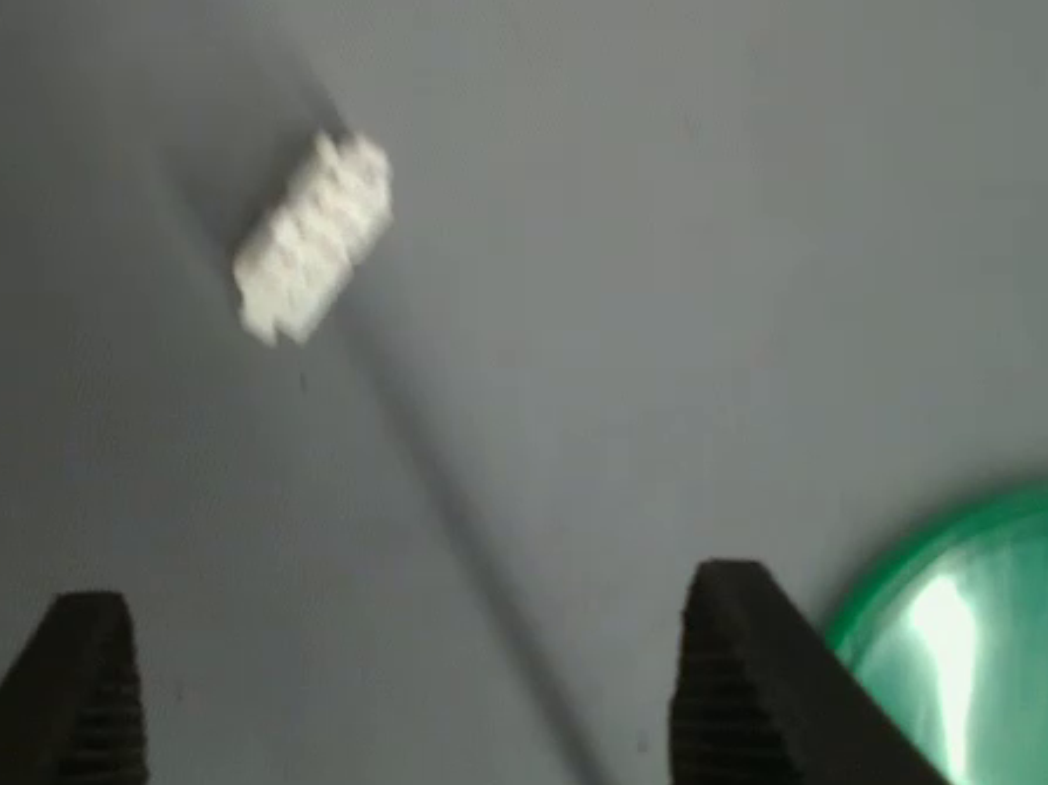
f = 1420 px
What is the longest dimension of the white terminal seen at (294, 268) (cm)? 3 cm
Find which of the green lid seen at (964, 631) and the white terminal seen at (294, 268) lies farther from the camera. the green lid
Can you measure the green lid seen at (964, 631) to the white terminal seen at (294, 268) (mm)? 132 mm
